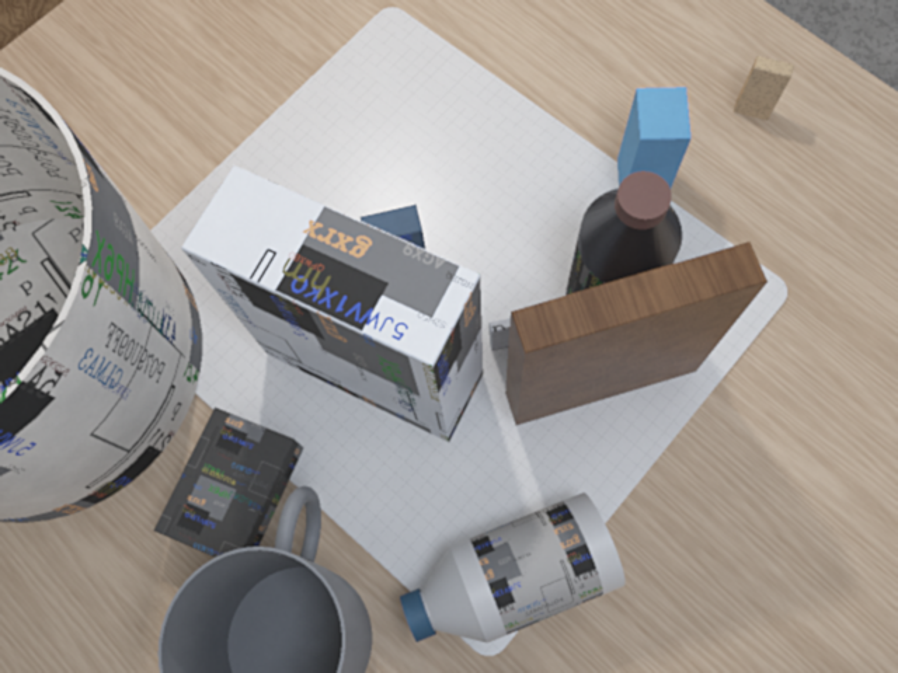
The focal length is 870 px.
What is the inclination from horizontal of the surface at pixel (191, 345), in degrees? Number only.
88

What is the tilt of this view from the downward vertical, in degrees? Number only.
19

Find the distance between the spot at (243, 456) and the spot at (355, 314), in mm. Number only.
189

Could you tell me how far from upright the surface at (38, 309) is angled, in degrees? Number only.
90

